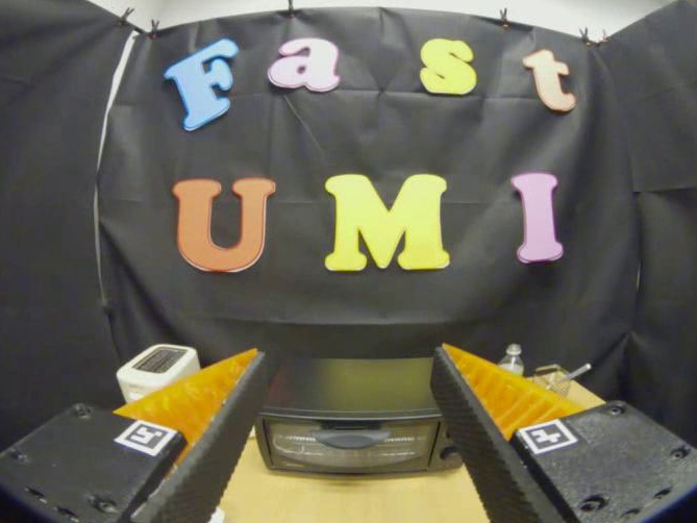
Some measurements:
between the white toaster at [157, 370] and the spot at [569, 33] which is further from camera
Answer: The spot at [569, 33] is further.
Has the spot at [621, 125] got more than 20 in of space between it and the camera? True or false?
Answer: True.
How far is the spot at [486, 207] from where the picture was taken? A rough figure will do.
Answer: That's 37 in.
I want to know how far the spot at [189, 135] is from the camera. A rough figure will do.
Answer: Maybe 36 in.
Find the distance between the spot at [288, 129] and the camera. A rough figure will do.
Answer: 36 in.
For the log: distance between the spot at [621, 125] and the white toaster at [157, 370]? A rough figure will do.
Answer: Roughly 67 in in a straight line.
depth from camera for the spot at [494, 349]
A rough figure will do.
Answer: Looks like 38 in.
